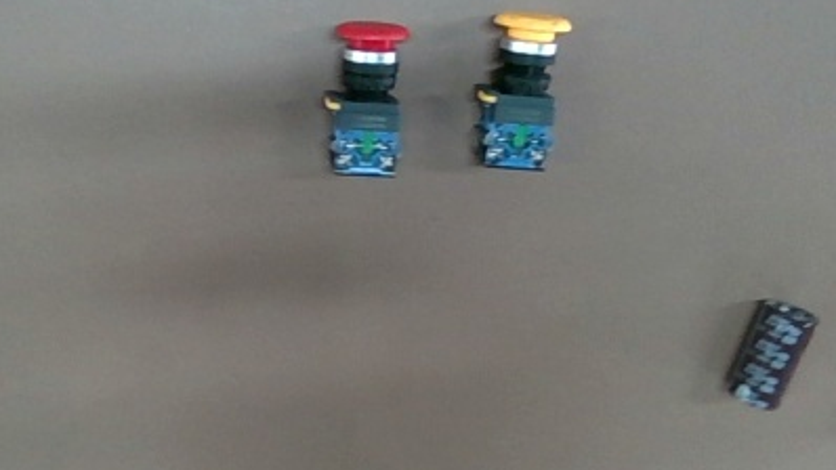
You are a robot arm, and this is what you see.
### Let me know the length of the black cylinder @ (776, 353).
I make the black cylinder @ (776, 353) about 6.5 cm.

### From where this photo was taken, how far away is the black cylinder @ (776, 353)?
Close to 47.7 cm.

